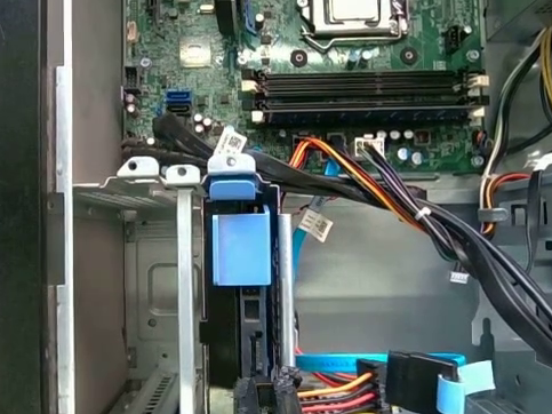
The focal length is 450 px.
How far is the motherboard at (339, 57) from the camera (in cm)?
30.8
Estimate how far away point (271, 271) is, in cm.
16.9
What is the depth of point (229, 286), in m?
0.17
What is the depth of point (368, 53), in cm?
30.3
